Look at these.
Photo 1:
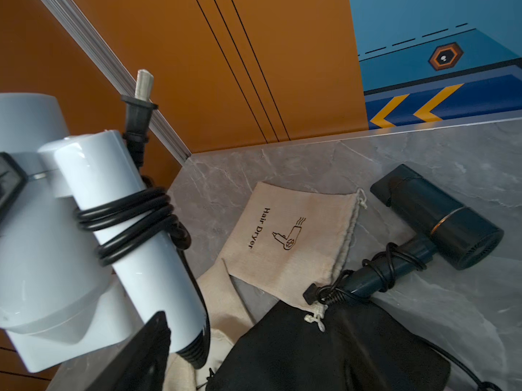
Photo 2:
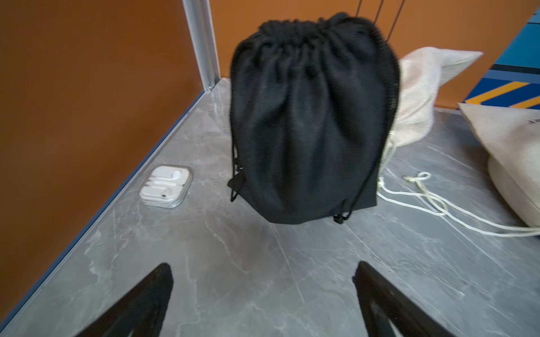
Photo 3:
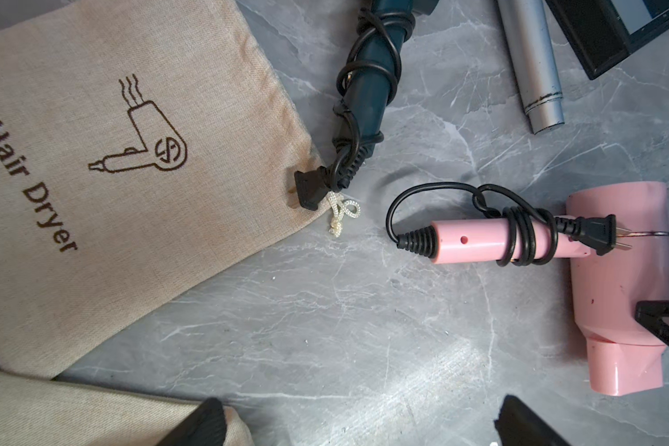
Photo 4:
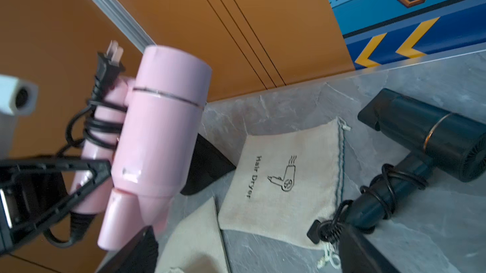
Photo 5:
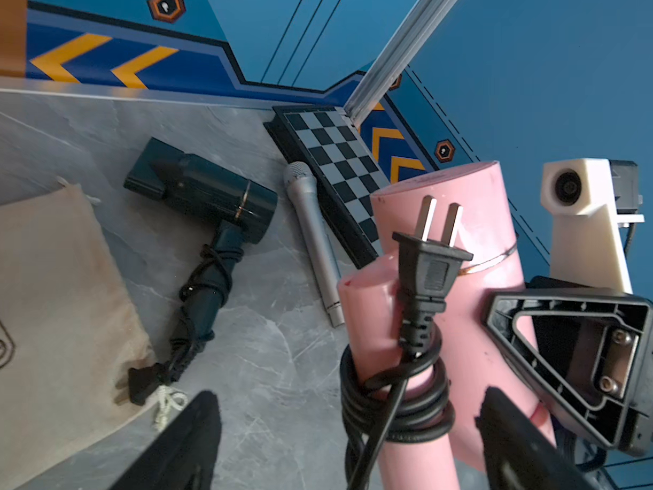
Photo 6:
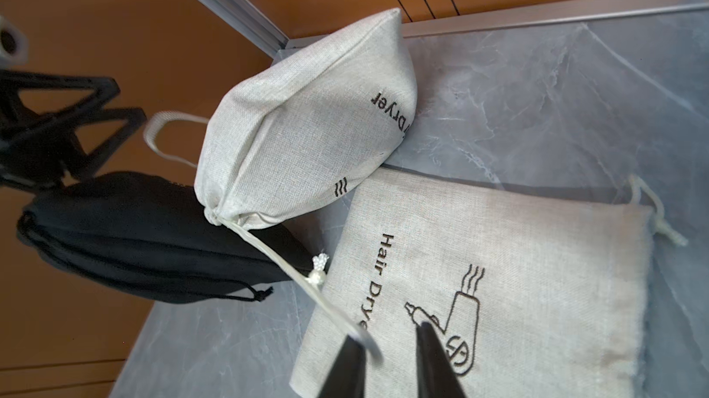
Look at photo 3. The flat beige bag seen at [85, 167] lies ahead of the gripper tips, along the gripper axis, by 0.144 metres.
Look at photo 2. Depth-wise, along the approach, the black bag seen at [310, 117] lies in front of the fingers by 0.060 metres.
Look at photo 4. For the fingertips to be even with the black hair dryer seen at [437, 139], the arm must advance 0.162 metres.
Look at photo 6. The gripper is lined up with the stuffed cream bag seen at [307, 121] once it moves 0.063 metres to the left and 0.023 metres up.
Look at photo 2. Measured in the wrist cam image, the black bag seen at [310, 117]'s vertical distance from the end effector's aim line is 0.059 metres up.
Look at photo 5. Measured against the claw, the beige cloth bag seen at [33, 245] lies left.
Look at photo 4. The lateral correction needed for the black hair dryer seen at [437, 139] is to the right.
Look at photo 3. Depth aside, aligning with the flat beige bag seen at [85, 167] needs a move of 0.192 metres to the left and 0.040 metres up.
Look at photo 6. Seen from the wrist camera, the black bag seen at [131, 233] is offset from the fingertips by 0.199 metres to the left.
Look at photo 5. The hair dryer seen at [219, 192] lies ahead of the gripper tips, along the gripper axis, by 0.305 metres.
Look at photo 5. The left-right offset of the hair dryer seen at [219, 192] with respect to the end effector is 0.149 metres to the left.
